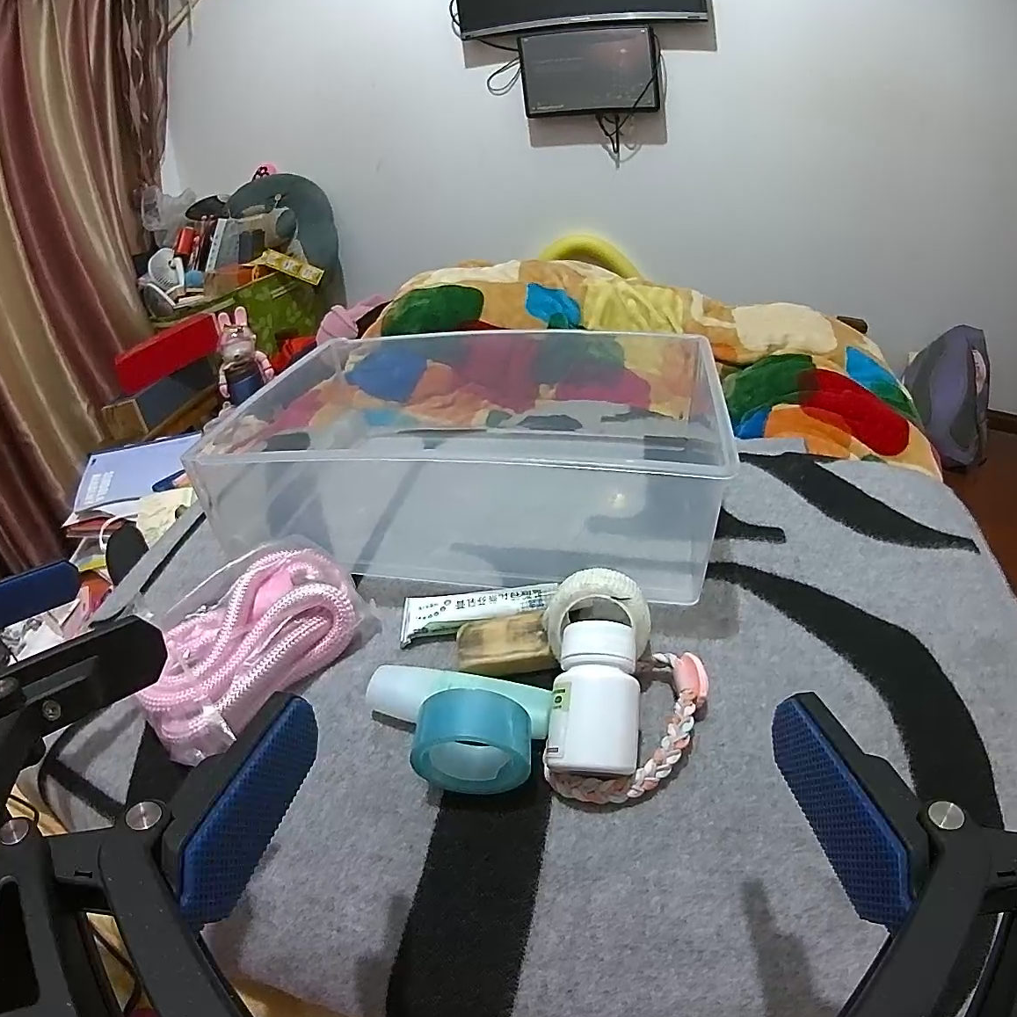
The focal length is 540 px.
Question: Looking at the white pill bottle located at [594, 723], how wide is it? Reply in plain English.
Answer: The width across the white pill bottle located at [594, 723] works out to 2.7 cm.

